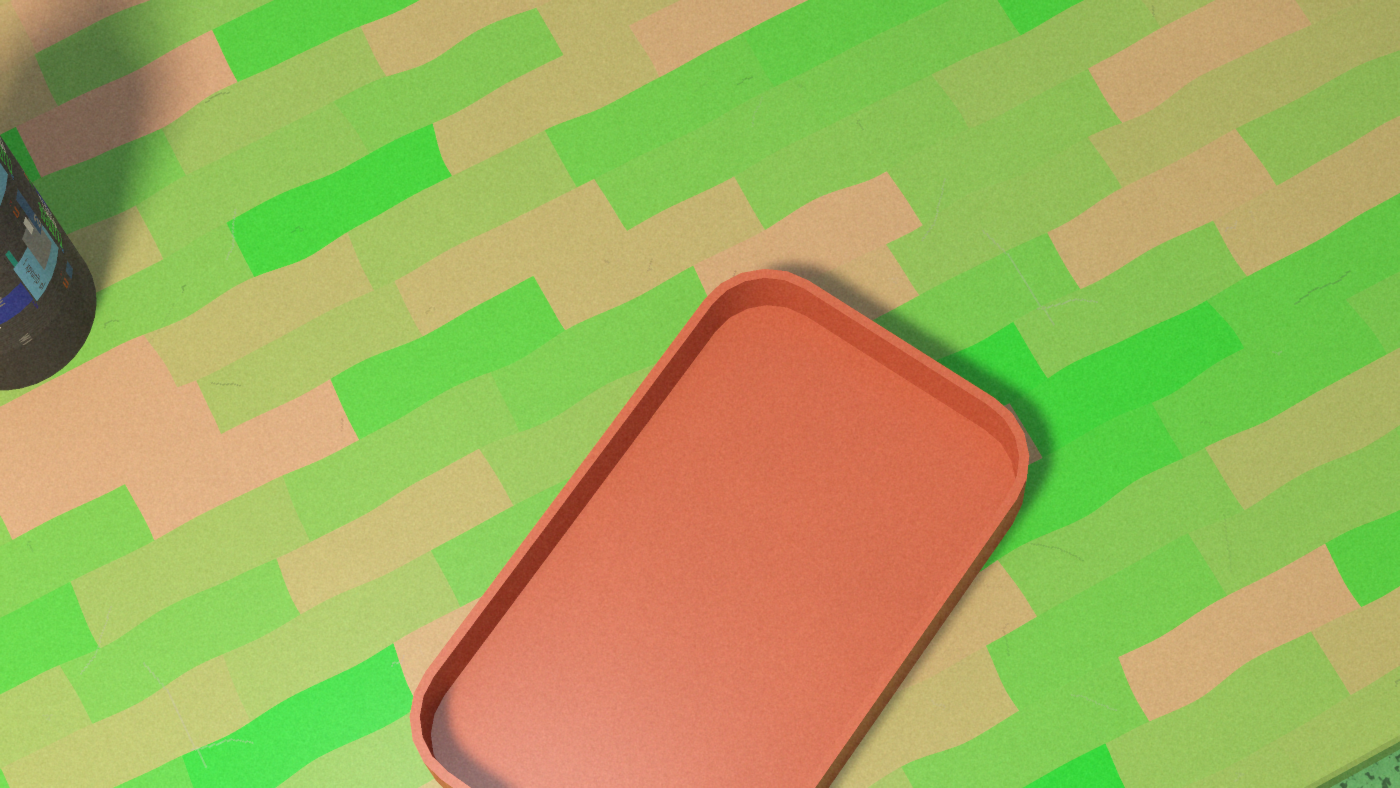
camera depth of the tray at (732, 562) (cm): 119
the point at (875, 458) distance to camera (cm): 120
the point at (530, 268) range from camera (cm): 124
the point at (862, 407) depth estimate (cm): 121
viewer distance to the point at (1206, 677) (cm): 116
